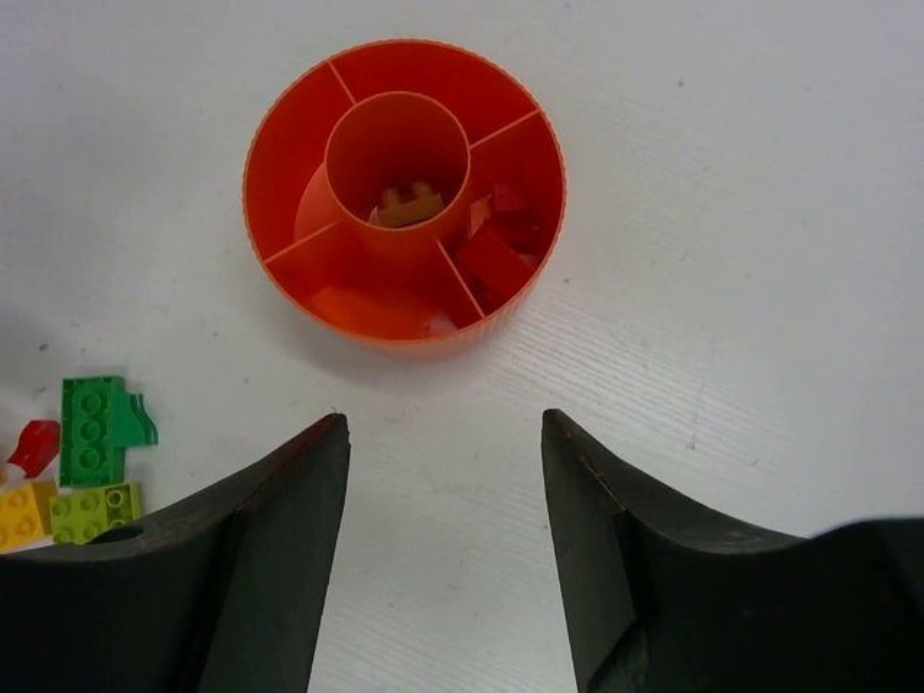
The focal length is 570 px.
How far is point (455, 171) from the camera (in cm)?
26.9
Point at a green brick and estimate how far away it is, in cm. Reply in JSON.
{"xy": [84, 513], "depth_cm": 31.5}
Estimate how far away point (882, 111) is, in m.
0.364
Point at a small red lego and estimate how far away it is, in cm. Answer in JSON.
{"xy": [39, 439], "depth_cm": 32.4}
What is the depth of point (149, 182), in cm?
36.2
